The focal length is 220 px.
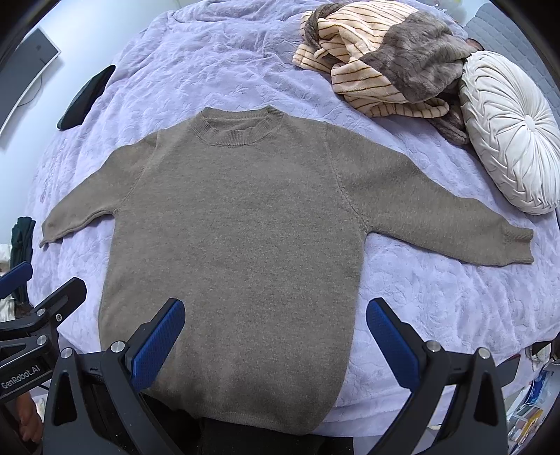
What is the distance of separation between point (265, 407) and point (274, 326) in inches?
4.92

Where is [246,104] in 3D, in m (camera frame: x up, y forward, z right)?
(0.261, 0.358, -0.055)

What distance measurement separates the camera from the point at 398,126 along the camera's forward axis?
1.027ft

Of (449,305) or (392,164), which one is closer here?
(449,305)

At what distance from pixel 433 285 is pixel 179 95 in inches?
24.33

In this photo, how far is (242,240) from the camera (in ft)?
0.960

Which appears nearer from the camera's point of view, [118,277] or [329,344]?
[329,344]

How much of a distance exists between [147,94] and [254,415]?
0.732 metres

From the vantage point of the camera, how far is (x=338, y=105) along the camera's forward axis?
0.322 m

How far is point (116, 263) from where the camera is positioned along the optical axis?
30.0 centimetres

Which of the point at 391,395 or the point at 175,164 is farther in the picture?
the point at 175,164

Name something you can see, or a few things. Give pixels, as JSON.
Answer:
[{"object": "round white cushion", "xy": [511, 140]}]

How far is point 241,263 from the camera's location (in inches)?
11.20

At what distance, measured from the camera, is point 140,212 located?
322 millimetres

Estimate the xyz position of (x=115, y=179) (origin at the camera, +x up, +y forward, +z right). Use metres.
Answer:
(0.124, 0.351, -0.336)

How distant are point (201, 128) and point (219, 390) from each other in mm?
427

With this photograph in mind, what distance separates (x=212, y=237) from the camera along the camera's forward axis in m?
0.295

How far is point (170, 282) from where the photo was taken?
283 millimetres
